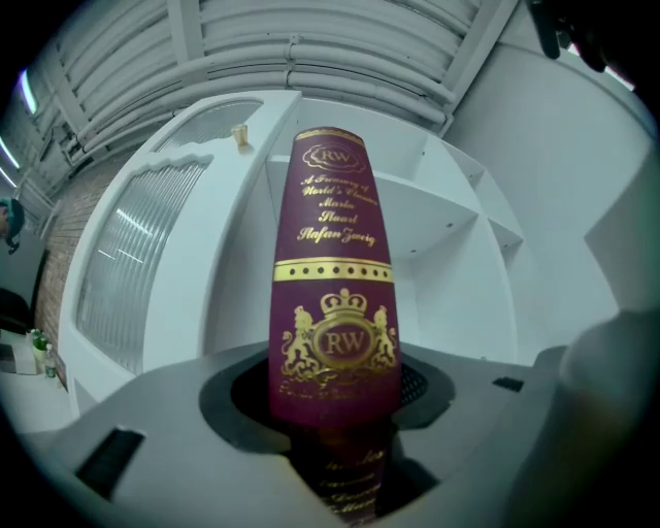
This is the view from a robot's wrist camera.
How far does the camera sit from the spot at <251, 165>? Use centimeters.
14.1
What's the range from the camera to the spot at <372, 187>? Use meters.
0.093
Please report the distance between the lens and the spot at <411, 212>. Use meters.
0.257
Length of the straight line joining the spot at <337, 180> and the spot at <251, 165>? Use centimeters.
12.4
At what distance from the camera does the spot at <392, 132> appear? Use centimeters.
36.2
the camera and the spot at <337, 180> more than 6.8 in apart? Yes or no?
No
